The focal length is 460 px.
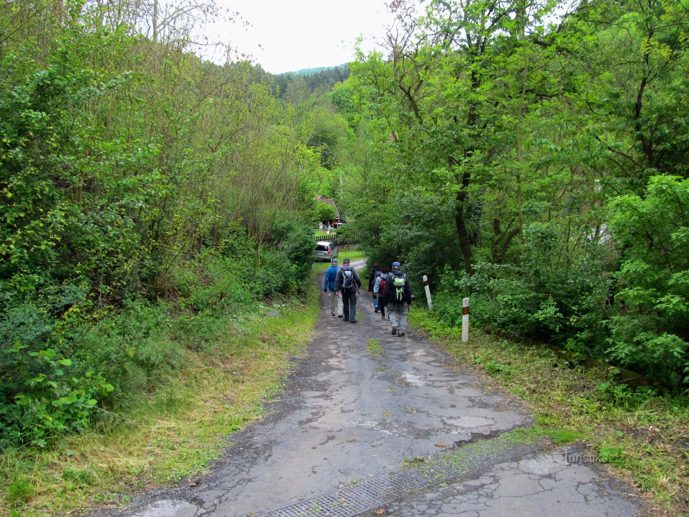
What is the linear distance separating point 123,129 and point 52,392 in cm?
503

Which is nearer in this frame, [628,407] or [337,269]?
[628,407]

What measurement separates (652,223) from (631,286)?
2.79 ft

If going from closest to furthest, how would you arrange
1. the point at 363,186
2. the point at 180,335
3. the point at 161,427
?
the point at 161,427, the point at 180,335, the point at 363,186

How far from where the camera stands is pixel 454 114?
38.2 ft

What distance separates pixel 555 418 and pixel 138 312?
6.14 m

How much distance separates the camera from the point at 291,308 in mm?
15789

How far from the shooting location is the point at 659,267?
5852 millimetres

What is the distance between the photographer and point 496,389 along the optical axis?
6648 millimetres

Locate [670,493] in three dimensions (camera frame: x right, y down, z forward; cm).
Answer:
(256, 184, 359)

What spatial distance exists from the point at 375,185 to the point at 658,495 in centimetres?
2259

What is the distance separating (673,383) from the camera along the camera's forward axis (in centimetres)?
540

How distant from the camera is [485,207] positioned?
48.6ft

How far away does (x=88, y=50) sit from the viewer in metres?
6.39

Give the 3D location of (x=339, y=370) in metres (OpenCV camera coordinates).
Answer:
(-0.10, 1.95, 7.95)

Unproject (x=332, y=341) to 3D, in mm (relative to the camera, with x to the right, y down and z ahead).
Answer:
(-278, 1979, 10906)

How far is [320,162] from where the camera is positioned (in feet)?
98.1

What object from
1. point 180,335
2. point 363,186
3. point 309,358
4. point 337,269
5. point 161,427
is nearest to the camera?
point 161,427

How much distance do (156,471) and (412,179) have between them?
1074 centimetres

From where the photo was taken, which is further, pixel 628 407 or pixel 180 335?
pixel 180 335

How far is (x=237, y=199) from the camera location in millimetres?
14672

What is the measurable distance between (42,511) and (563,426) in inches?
197

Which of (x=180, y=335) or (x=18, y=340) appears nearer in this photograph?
(x=18, y=340)
